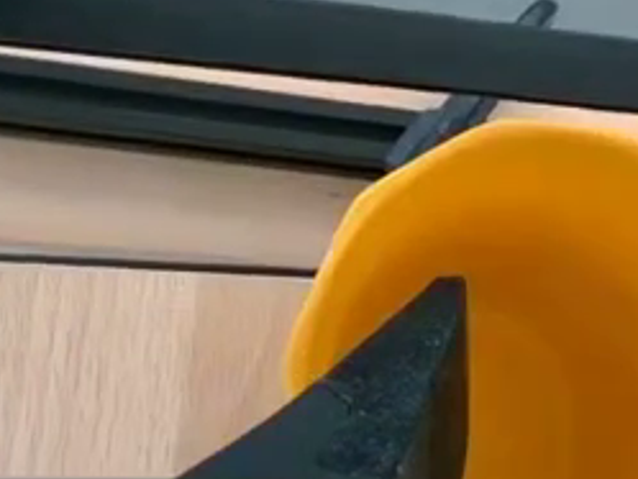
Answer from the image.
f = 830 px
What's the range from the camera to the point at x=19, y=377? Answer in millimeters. 226
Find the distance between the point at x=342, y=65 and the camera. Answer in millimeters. 105
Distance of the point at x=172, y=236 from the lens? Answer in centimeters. 28.3
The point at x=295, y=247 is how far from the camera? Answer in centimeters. 28.4
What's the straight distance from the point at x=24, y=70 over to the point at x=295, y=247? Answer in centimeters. 10.2
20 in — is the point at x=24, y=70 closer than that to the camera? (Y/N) Y.
